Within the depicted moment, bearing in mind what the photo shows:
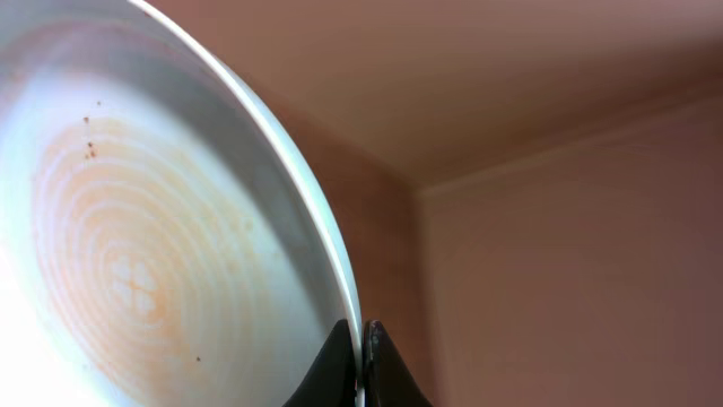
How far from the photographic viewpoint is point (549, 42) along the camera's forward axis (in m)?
0.49

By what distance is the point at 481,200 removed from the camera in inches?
30.55

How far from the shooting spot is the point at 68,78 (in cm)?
10.8

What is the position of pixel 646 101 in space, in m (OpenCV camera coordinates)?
(0.490, -0.171, 0.616)

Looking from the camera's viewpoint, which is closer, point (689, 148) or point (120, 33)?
point (120, 33)

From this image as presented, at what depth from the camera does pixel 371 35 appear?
455mm

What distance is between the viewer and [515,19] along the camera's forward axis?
1.501 feet

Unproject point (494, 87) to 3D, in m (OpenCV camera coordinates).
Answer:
(0.208, -0.175, 0.560)

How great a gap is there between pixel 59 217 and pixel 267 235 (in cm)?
8.4

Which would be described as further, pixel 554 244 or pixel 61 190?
pixel 554 244

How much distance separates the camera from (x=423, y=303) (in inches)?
30.87

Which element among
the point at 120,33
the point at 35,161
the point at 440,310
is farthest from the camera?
the point at 440,310

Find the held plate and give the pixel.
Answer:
(148, 226)

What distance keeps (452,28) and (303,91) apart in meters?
0.22

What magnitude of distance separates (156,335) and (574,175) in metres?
0.75

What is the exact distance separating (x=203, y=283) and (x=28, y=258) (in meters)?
0.07

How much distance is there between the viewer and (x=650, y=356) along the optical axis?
0.57 m

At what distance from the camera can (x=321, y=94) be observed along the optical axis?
548mm
